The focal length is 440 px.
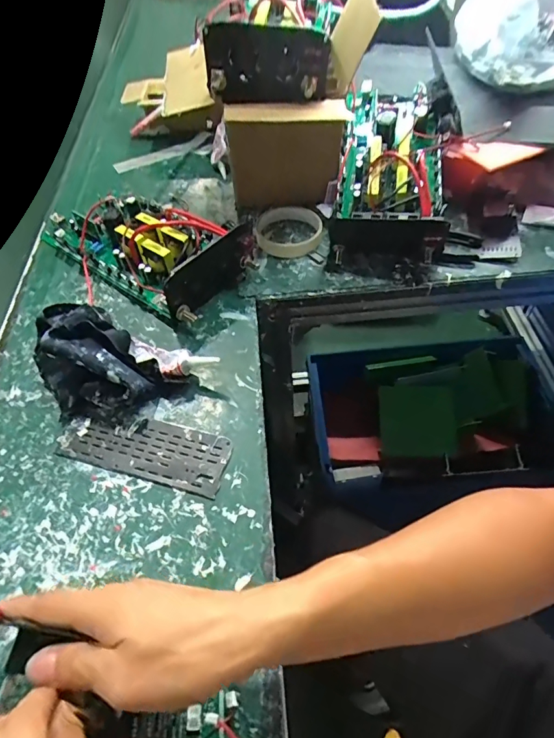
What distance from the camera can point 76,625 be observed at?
23.6 centimetres

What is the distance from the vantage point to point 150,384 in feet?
1.385

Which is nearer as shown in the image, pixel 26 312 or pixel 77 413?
pixel 77 413

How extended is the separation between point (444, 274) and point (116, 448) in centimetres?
40.9

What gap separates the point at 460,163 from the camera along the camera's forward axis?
1.814ft

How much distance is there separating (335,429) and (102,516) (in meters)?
0.740

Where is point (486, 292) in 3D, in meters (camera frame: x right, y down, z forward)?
(0.254, -0.093, 0.532)

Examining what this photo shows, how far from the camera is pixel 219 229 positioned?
19.86 inches

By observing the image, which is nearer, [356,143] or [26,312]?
[26,312]

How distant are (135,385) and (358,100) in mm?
497

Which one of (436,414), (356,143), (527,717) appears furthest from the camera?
(436,414)

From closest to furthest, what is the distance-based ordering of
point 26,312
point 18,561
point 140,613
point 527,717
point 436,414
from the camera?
1. point 140,613
2. point 18,561
3. point 527,717
4. point 26,312
5. point 436,414

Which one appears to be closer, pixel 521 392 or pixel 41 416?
pixel 41 416

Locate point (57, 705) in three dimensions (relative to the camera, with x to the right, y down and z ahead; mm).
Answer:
(-113, 173, 225)

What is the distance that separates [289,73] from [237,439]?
0.395m

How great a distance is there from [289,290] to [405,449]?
0.640m

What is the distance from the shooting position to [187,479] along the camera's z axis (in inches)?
14.99

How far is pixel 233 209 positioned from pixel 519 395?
2.645ft

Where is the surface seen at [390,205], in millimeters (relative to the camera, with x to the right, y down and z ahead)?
(133, -191, 514)

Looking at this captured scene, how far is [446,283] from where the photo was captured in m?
0.514

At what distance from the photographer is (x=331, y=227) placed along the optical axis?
1.695 feet

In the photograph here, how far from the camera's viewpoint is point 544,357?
45.63 inches

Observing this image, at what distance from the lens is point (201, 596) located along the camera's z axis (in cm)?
23.9
